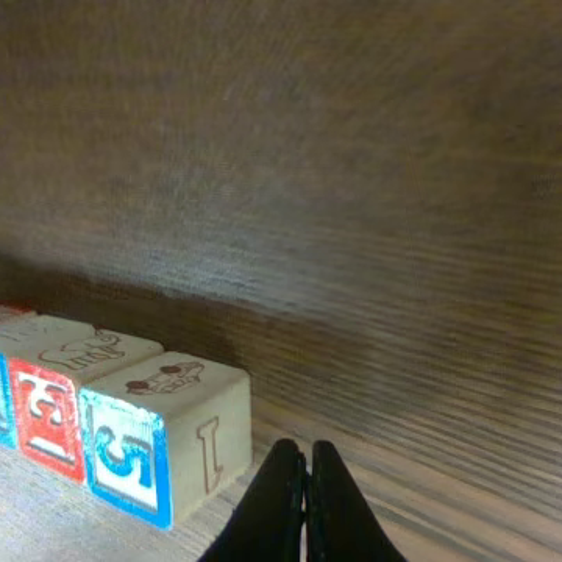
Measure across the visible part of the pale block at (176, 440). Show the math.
True size ≈ 4.0 cm
Edge pixels: (83, 444), (250, 437)
Apparent size = sqrt((250 - 83)^2 + (444 - 437)^2) = 167 px
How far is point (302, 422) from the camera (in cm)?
12.7
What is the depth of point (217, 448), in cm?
12.1
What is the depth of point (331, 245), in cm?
11.4
